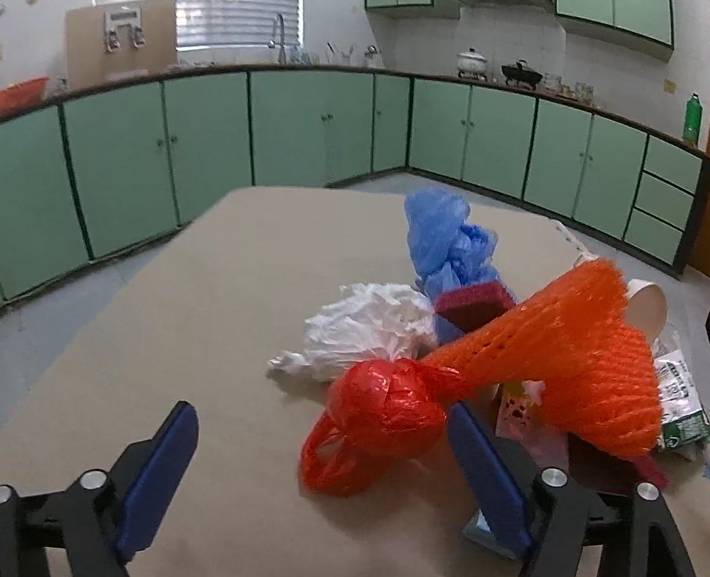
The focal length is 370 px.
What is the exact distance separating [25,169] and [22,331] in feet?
1.972

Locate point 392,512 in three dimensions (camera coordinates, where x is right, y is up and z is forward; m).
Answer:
(0.020, -0.108, 0.153)

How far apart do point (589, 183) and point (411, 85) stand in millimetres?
1373

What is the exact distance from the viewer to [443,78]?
7.045 ft

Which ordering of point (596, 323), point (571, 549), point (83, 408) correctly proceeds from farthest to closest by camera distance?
point (83, 408)
point (596, 323)
point (571, 549)

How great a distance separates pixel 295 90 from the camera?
166.2cm

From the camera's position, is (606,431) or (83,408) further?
(83,408)

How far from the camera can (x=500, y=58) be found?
2.205 meters

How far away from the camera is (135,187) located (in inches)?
50.07

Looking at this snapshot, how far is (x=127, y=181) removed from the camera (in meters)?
1.235

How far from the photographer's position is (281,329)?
10.58 inches

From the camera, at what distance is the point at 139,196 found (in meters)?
1.305

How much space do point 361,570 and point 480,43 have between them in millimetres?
3086

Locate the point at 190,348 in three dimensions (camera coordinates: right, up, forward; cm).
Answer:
(-11.9, -4.3, 24.4)

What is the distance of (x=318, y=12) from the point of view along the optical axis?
204.8 cm

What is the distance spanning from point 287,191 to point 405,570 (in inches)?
20.41

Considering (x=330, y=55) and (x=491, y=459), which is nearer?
(x=491, y=459)

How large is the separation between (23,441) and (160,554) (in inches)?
5.23

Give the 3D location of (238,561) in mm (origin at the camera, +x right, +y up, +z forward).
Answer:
(-49, -122, 124)

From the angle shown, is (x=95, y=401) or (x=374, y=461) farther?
(x=95, y=401)

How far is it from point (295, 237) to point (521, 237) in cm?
29.1

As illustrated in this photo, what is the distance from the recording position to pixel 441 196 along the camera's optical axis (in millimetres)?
275

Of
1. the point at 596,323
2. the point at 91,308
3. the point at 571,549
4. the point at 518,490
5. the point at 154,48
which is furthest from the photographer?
the point at 154,48
